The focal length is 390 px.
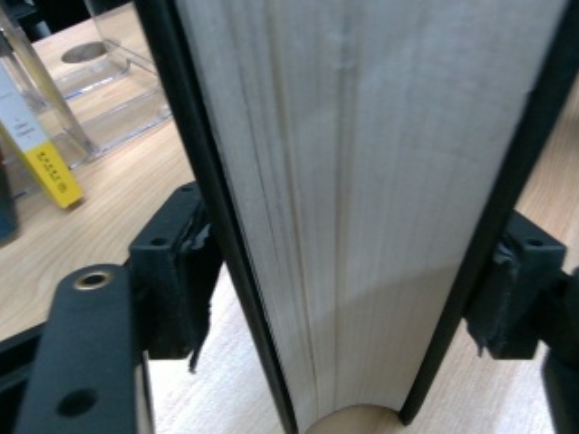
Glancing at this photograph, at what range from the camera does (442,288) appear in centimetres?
7.7

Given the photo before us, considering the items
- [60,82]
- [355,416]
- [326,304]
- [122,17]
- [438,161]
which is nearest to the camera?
[438,161]

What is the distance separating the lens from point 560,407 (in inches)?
2.68

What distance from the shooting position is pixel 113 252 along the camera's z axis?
0.204 metres

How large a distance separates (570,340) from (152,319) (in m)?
0.078

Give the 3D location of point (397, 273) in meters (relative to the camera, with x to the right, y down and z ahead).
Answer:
(0.020, 0.011, 0.074)

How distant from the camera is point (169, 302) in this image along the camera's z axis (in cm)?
7.8

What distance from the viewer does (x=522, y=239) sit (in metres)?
0.075

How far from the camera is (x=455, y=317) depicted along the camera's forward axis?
0.082 meters

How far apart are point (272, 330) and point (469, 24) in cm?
6.4

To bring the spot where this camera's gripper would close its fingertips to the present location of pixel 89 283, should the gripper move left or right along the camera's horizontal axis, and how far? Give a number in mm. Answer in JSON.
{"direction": "left", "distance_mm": 50}

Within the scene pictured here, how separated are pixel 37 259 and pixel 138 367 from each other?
0.185 m

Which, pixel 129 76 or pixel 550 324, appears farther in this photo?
pixel 129 76

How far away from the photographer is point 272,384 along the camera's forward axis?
9.6cm

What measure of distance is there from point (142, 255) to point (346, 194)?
1.59 inches

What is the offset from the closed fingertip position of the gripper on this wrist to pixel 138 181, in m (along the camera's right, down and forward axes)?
(-0.105, -0.024, 0.131)

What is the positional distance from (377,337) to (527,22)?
0.224 ft

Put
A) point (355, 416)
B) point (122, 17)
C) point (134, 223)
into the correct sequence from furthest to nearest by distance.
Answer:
point (122, 17) → point (134, 223) → point (355, 416)

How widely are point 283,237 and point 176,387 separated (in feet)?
0.375

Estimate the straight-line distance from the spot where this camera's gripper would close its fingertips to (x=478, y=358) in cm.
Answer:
8.5

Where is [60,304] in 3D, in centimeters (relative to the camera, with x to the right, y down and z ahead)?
(-3.8, 1.5, 6.7)

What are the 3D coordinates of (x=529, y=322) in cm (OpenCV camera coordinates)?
(4.8, 2.1, 7.7)

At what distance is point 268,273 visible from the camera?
0.232 feet

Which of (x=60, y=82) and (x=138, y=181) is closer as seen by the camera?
(x=138, y=181)

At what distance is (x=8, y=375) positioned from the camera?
0.068 m

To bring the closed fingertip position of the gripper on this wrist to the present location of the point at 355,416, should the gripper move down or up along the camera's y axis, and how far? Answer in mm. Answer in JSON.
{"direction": "down", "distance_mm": 68}
